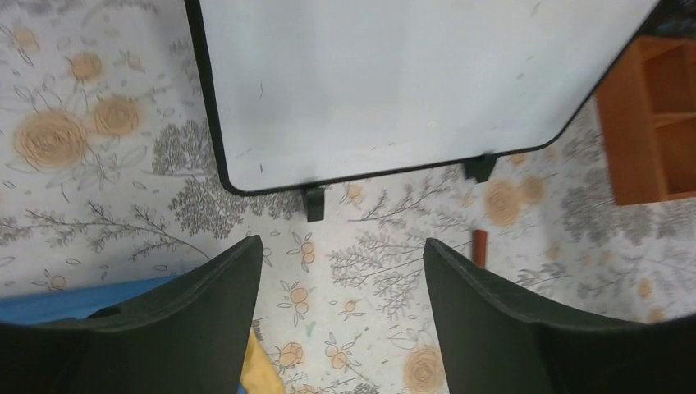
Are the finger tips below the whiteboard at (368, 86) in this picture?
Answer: Yes
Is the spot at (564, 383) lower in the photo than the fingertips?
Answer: Yes
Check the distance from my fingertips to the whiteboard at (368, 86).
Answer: About 10.2 cm
